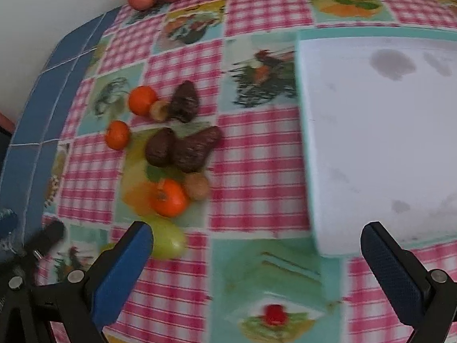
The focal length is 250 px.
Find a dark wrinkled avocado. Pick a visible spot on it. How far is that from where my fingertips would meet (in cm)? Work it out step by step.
Where the fingertips would meet: pixel (257, 220), depth: about 12.9 cm
Dark wrinkled avocado: pixel (190, 153), depth: about 22.5 cm
Ahead = object depth - fingertip depth = 22.5 - 12.9 = 9.6 cm
Right of the fingertips: about -6.1 cm
Down from the fingertips: about -3.6 cm
Straight-line distance = sqrt(ahead^2 + right^2 + down^2) = sqrt(9.6^2 + (-6.1)^2 + (-3.6)^2) = 11.9 cm
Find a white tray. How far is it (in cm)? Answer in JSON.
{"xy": [420, 139], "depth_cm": 20.5}
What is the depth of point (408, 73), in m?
0.236
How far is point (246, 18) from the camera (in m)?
0.322
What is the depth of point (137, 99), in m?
0.269
